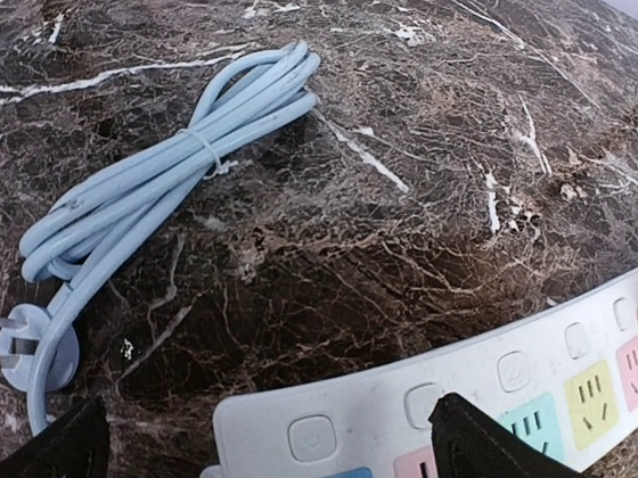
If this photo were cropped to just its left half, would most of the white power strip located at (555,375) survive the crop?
no
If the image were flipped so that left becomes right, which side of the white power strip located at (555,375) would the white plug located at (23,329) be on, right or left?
right
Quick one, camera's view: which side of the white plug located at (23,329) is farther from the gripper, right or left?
left
